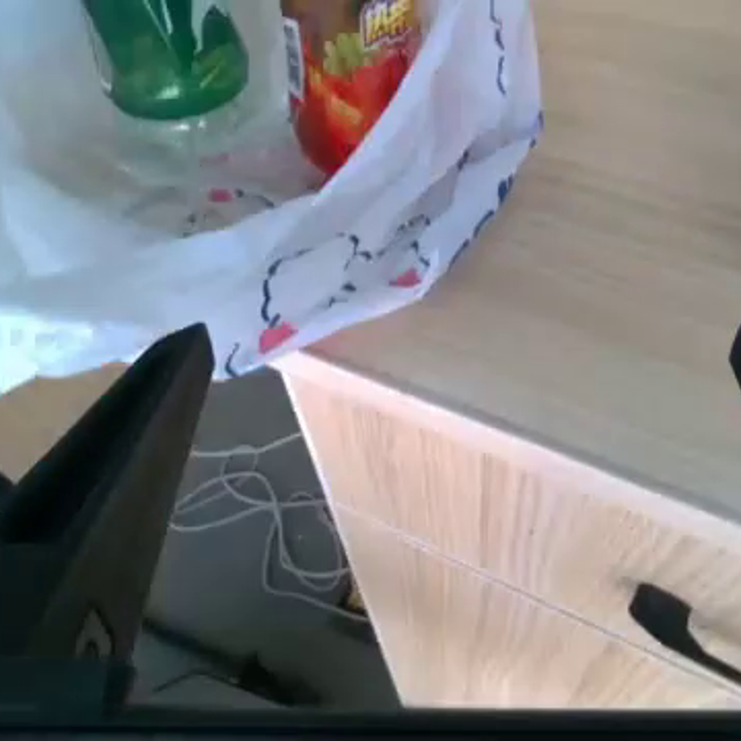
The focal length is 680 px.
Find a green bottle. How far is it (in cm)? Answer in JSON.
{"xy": [171, 60], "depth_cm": 28.6}
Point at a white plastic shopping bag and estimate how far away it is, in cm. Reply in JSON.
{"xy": [11, 256], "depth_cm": 24.0}
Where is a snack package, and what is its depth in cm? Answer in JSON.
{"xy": [355, 38], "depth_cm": 24.8}
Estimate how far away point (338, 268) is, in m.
0.212
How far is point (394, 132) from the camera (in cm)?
22.1
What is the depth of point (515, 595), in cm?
35.3
